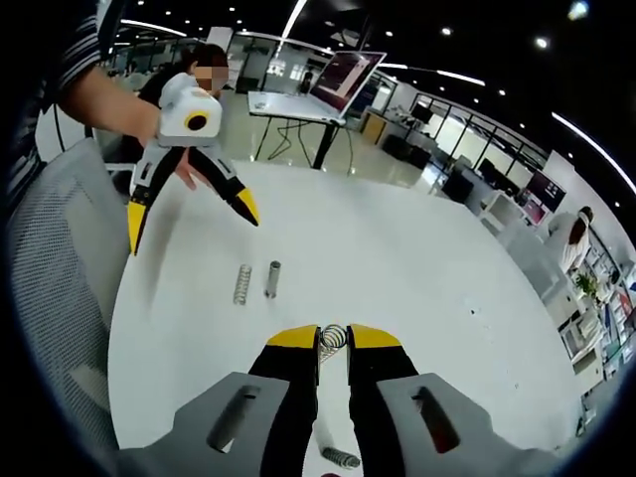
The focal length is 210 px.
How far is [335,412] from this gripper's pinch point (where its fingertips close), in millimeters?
125

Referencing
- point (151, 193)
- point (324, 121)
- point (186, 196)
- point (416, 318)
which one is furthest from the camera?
point (324, 121)

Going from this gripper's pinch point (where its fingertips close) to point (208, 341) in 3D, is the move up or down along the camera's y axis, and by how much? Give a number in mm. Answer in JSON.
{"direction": "down", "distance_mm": 50}

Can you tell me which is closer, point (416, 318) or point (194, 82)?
point (194, 82)

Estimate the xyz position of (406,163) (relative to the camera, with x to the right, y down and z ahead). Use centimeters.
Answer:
(184.4, -165.6, 439.1)

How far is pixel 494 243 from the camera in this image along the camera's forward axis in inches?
28.10

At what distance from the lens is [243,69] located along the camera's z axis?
349.1cm

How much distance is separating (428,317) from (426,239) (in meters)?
0.246

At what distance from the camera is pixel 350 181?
0.608m

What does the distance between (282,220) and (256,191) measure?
0.335 ft

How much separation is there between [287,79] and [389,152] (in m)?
2.977

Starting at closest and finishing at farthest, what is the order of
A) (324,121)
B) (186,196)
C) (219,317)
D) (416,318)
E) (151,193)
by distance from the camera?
(151,193), (219,317), (416,318), (186,196), (324,121)

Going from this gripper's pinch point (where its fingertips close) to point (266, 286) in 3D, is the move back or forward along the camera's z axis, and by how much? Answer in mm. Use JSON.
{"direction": "forward", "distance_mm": 117}

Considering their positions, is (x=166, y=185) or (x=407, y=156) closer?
(x=166, y=185)

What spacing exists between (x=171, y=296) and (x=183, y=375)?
0.318 feet

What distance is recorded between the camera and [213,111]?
176mm

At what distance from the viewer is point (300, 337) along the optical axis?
0.093 meters

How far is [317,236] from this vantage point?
366mm

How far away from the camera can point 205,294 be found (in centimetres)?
21.5

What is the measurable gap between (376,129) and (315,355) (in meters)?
5.046

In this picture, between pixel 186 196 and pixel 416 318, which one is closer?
pixel 416 318

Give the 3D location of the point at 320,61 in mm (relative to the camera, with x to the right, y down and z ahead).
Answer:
(-143, -4111, 3700)

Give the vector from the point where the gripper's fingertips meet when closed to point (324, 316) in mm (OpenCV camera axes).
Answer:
(-7, 40, 125)

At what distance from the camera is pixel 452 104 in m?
3.875

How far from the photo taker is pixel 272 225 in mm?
351

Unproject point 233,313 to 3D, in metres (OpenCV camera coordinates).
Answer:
(-0.107, 0.089, 0.213)

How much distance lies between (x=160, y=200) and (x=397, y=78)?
21.302ft
